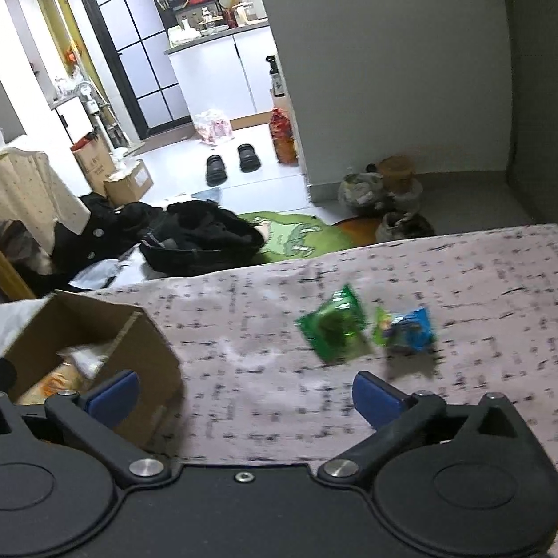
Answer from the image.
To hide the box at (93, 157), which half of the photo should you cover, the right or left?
Left
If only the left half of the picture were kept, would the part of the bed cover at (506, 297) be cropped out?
Yes
